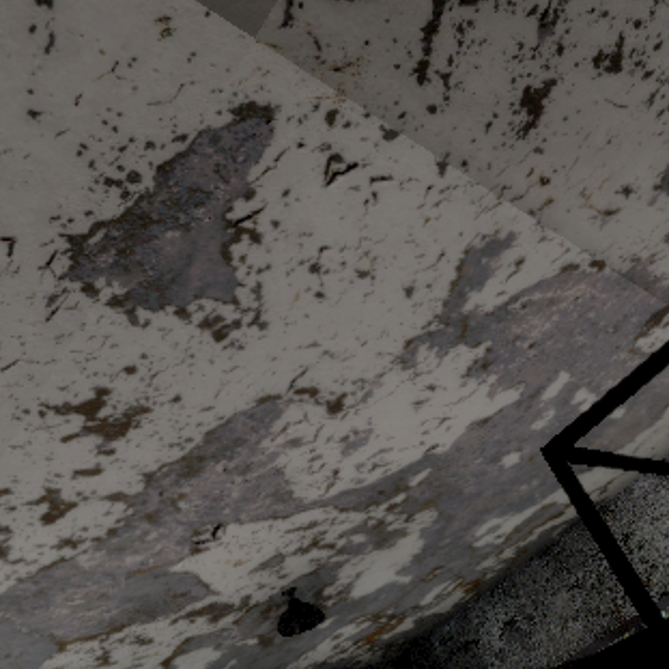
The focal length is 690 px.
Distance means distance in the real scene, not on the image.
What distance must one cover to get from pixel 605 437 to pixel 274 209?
6.12 meters

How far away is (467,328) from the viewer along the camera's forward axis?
556 cm

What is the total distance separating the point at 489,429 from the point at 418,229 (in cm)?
315

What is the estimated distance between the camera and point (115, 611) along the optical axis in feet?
23.1

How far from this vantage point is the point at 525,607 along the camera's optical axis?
1134 centimetres

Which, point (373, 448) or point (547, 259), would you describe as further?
point (373, 448)

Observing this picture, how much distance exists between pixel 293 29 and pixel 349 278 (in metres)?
1.62

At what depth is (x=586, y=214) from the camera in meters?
5.02

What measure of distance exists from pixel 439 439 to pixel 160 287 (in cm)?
350

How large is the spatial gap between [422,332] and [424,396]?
0.92 meters

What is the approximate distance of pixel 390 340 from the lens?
5334 mm

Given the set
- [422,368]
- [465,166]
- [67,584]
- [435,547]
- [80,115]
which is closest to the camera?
[80,115]

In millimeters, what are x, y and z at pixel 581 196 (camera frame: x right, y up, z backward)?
(1770, 969, -4869)

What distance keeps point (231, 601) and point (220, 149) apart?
18.9 ft

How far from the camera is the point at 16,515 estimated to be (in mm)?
5332

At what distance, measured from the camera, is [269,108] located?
145 inches

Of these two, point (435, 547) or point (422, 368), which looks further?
point (435, 547)

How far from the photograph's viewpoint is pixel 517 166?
4.46 meters

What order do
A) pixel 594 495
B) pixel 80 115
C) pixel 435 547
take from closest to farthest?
1. pixel 80 115
2. pixel 435 547
3. pixel 594 495

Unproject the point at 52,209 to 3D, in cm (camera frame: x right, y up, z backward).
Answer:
(-127, 54, -371)

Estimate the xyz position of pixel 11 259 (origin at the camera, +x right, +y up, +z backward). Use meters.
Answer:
(-1.51, 0.32, -3.83)

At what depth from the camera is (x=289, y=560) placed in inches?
301

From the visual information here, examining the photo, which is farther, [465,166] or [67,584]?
[67,584]
